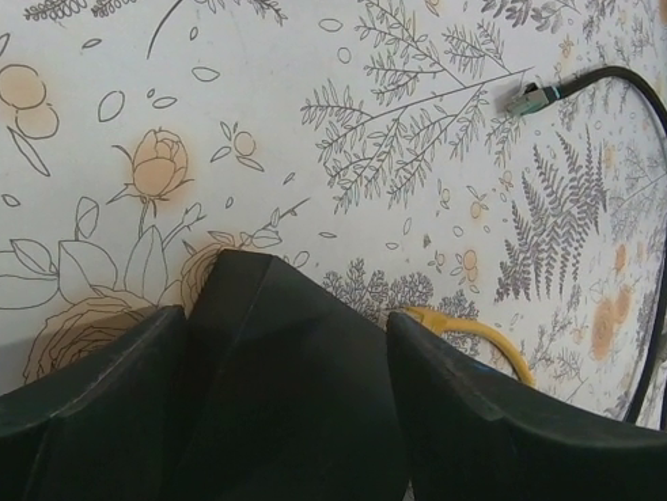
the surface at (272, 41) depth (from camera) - 16.7cm.
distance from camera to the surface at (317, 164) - 18.5cm.
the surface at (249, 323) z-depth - 13.5cm.
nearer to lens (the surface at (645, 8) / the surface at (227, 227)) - The surface at (227, 227).
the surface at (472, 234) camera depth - 26.0cm.
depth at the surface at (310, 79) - 17.9cm.
